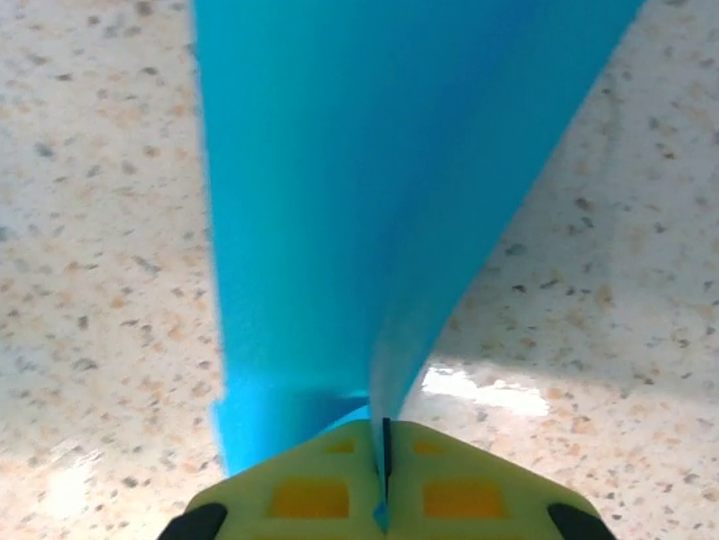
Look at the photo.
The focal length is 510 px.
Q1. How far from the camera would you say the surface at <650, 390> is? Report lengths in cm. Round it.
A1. 10 centimetres or so.

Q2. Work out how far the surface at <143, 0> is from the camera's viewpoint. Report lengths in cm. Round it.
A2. That's 10 centimetres.

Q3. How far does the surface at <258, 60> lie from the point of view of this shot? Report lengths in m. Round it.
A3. Depth: 0.10 metres.

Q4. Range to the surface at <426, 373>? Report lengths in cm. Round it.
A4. Roughly 11 centimetres.

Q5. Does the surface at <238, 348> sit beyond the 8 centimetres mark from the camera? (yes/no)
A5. yes

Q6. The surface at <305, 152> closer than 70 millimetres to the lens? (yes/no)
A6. no

